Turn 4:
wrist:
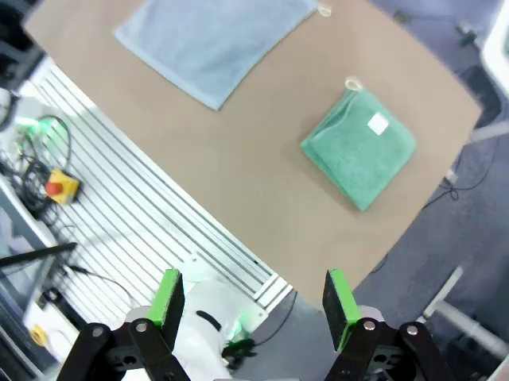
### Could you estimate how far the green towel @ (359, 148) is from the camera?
About 0.502 metres

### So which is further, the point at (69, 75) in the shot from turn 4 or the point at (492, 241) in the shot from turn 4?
The point at (492, 241) in the shot from turn 4

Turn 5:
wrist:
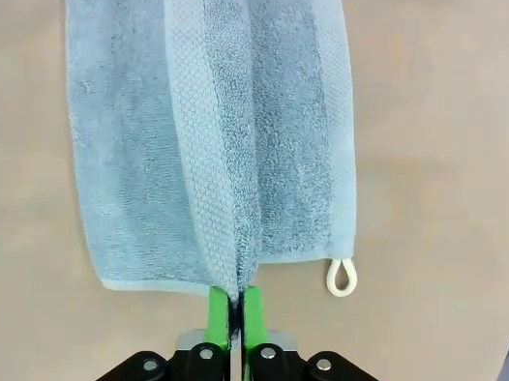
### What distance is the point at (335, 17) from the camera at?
About 0.205 metres

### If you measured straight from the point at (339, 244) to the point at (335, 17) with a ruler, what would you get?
About 0.151 metres

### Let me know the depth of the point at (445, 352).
About 0.267 metres

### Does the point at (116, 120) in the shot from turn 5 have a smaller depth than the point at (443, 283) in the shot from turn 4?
Yep

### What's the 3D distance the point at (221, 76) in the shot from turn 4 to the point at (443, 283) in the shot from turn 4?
About 1.624 metres

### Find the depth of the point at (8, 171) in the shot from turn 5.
About 0.210 metres

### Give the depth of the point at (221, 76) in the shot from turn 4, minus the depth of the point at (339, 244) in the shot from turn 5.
0.307 metres

